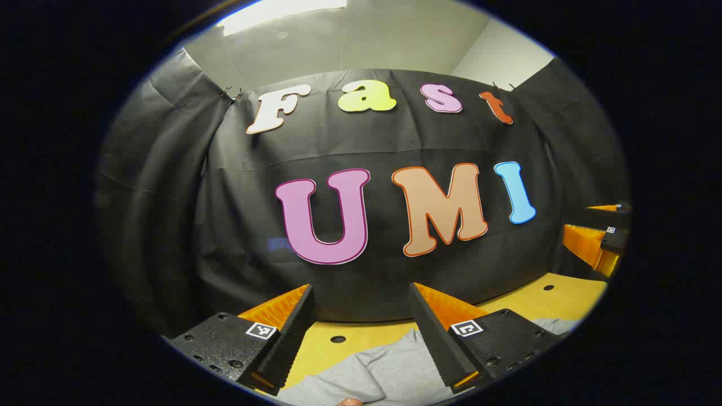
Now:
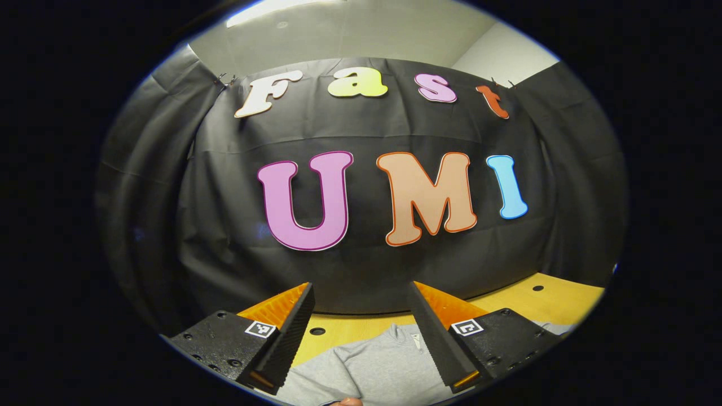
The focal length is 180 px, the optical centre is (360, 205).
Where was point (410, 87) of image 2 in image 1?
[417, 99]
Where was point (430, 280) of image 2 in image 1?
[443, 285]
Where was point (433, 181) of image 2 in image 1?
[445, 193]
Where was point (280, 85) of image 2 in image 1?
[289, 100]
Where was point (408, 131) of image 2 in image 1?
[419, 144]
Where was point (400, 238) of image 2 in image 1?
[416, 248]
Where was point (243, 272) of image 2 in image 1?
[264, 285]
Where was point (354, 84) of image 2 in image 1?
[363, 98]
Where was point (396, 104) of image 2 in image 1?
[405, 117]
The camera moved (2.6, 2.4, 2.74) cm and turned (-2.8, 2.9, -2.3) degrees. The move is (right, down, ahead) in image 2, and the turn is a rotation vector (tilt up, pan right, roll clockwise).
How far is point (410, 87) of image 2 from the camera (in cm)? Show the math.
Same point in image 1: (417, 99)
Lens distortion: too large to triangulate
Depth ≈ 59.5 cm
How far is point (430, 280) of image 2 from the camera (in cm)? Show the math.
Same point in image 1: (443, 285)
Lens distortion: too large to triangulate
Depth ≈ 52.5 cm
